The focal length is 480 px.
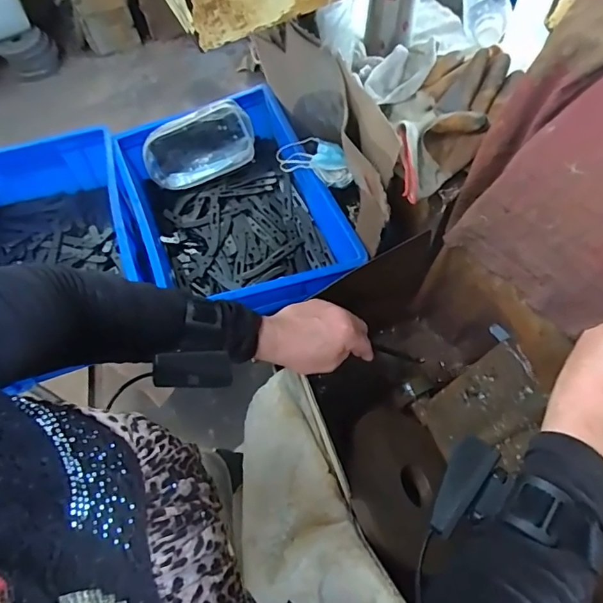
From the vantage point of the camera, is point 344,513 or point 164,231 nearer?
point 344,513

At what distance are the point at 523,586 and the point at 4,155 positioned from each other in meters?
0.94

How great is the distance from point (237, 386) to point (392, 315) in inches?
31.57

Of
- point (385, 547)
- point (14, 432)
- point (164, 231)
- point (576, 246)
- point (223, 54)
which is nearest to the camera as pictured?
point (14, 432)

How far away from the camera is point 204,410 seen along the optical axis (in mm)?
1378

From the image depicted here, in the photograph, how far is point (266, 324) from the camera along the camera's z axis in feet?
1.62

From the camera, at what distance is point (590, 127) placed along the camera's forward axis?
41.5 centimetres

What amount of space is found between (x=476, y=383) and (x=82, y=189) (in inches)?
31.63

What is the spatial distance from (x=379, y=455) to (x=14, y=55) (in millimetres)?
2215

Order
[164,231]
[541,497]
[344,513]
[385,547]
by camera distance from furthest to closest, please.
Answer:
1. [164,231]
2. [344,513]
3. [385,547]
4. [541,497]

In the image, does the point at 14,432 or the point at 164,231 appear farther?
the point at 164,231

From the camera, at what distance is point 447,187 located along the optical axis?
0.58 meters

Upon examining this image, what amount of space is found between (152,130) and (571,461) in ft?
2.65

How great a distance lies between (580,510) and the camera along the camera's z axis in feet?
0.90

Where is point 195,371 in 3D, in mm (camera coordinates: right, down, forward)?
(-97, 64, 437)

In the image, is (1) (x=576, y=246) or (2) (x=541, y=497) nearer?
(2) (x=541, y=497)

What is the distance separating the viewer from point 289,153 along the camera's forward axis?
79.3 cm

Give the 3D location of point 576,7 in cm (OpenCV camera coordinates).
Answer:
(24.0, -25.7, 41.6)

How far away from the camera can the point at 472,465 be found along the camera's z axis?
0.33 metres

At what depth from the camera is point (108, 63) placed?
2.03 meters

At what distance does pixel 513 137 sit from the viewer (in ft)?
1.65

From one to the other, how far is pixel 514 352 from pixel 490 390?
0.194ft

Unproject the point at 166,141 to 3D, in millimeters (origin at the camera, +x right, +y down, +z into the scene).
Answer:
(-239, -285, 844)
